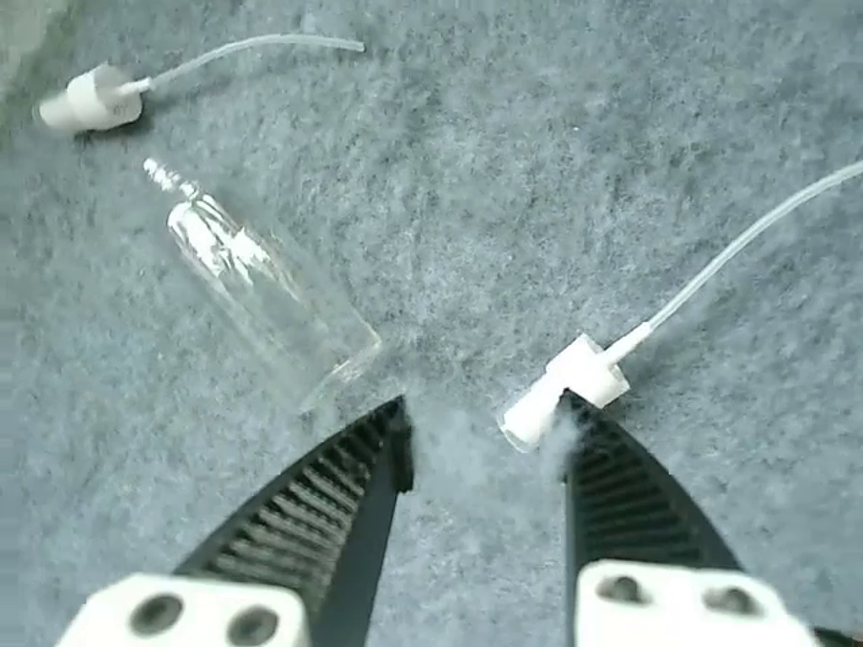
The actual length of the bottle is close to 10.5 cm.
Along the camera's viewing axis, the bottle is 24.0 cm out.
